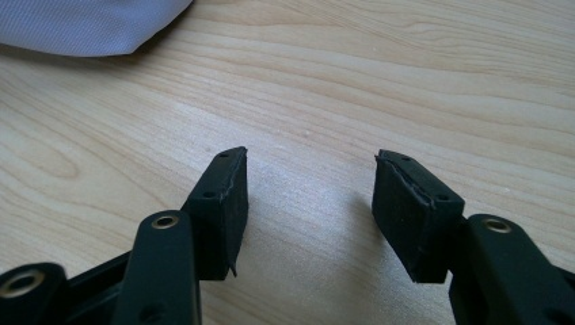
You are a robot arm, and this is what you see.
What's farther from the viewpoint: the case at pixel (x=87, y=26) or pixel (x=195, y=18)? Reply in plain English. Pixel (x=195, y=18), by depth.
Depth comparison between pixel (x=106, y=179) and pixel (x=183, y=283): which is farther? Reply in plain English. Pixel (x=106, y=179) lies farther out.
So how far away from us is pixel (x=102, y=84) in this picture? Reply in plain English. About 135 millimeters.
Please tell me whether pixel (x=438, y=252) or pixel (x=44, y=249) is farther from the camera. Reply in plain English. pixel (x=44, y=249)
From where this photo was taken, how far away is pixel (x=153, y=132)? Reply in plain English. 124 millimeters from the camera.
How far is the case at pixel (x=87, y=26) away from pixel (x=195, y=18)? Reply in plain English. ~62 millimeters
